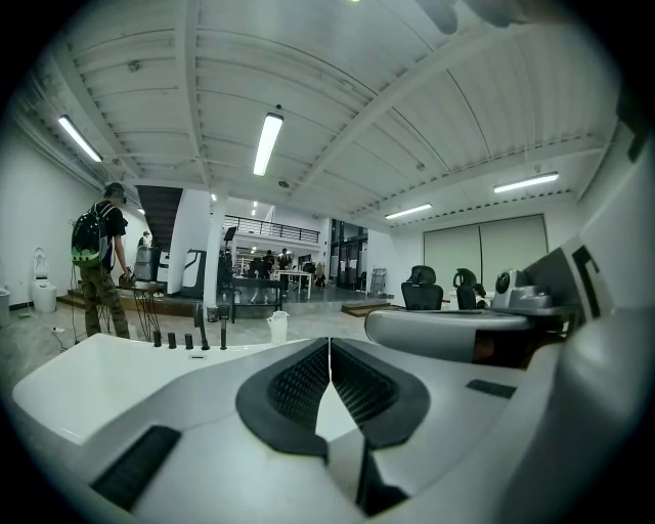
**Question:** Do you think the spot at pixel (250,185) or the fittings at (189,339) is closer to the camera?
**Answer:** fittings at (189,339)

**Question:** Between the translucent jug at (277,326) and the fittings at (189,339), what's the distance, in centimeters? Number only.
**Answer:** 53.3

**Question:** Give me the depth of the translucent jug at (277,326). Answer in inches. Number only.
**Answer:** 35.6

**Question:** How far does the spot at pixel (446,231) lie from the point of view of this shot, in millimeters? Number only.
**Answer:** 4003

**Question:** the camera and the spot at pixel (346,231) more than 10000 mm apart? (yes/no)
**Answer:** No.

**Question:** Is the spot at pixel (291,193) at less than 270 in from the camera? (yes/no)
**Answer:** Yes.

